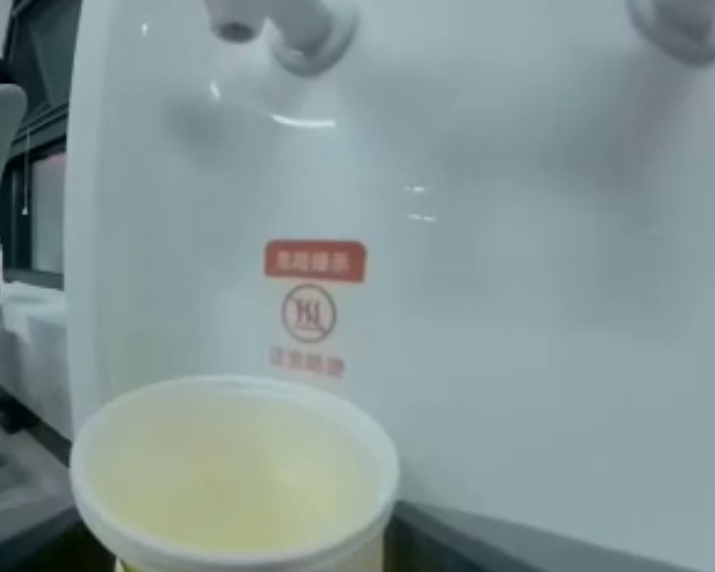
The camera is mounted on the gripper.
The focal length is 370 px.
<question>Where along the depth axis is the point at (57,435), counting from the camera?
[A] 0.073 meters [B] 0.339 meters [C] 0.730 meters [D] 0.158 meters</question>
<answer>C</answer>
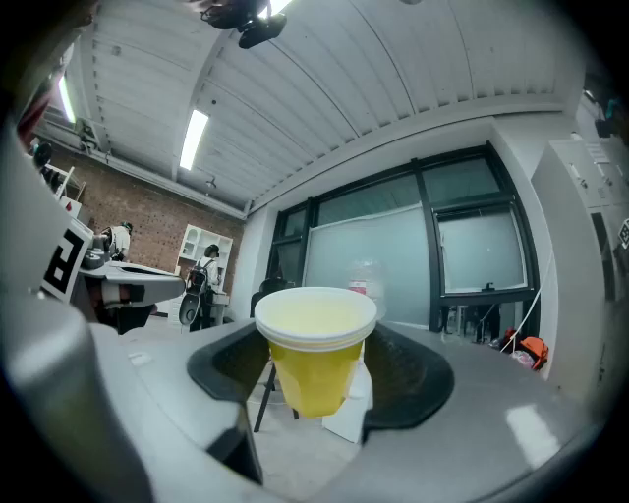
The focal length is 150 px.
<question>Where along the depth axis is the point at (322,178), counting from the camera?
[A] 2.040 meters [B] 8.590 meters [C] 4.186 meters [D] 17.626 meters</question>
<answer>A</answer>
